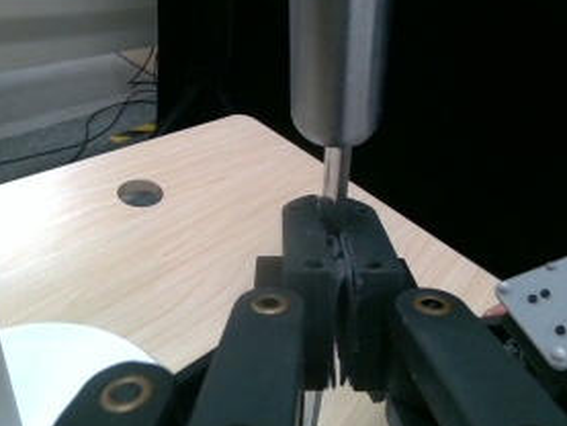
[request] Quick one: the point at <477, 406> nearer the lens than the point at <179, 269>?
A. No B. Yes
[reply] B.
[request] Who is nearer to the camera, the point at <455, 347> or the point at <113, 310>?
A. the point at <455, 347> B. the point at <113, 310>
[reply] A.
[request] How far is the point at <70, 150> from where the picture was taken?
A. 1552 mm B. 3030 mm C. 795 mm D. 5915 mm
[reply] A.
